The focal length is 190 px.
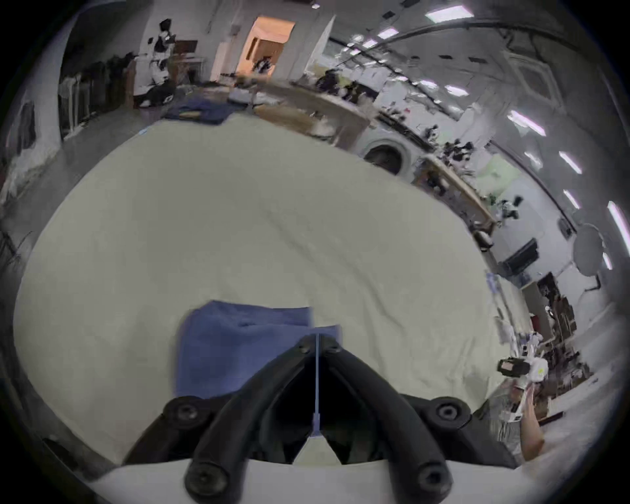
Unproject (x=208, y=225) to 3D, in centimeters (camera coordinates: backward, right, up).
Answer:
(-30.3, -19.5, 4.9)

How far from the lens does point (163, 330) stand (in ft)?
0.572

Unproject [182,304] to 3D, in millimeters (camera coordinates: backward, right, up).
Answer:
(-209, -183, -72)

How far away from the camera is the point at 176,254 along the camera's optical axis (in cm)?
23.8

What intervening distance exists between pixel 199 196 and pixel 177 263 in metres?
0.158

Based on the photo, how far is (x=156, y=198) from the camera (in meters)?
0.247

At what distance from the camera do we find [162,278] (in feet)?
0.679

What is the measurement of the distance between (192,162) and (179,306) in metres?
0.336

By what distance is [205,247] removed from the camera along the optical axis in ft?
0.916

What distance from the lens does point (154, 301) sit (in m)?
0.184

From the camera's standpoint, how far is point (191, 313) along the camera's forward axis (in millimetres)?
205

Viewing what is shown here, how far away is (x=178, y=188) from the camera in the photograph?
0.950ft

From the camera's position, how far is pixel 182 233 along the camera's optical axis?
10.28 inches

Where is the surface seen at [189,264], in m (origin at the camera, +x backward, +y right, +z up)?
(-0.246, -0.193, -0.019)

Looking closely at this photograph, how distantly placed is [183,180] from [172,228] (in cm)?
12.8
